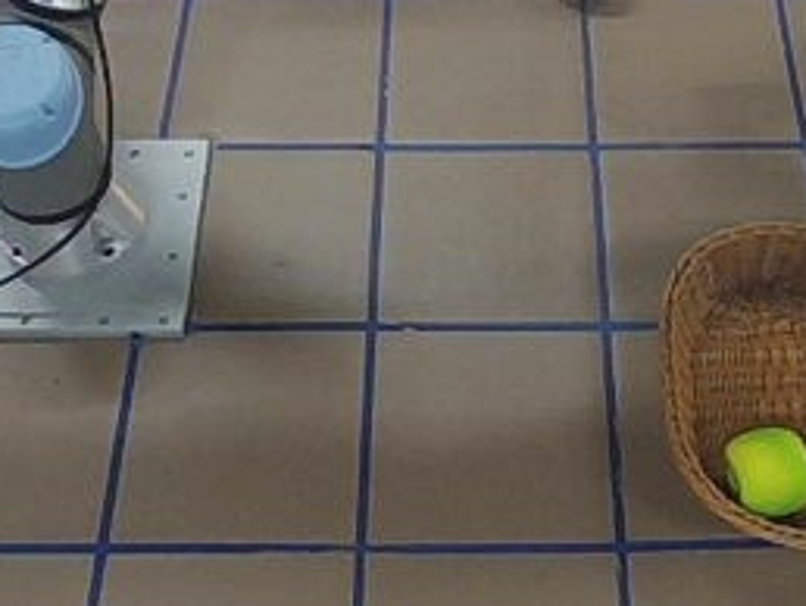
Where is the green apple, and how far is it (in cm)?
(770, 470), 99.8 cm
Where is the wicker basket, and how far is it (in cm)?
(795, 354), 114.1 cm
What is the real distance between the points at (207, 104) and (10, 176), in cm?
32.4
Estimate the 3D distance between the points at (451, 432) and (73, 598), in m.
0.38
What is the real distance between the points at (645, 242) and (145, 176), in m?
0.55
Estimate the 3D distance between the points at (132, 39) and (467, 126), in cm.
42.7
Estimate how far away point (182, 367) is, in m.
1.16
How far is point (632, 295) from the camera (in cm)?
119.8
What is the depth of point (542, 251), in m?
1.23
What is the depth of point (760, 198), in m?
1.26
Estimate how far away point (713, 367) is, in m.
1.14
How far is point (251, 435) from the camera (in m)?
1.12
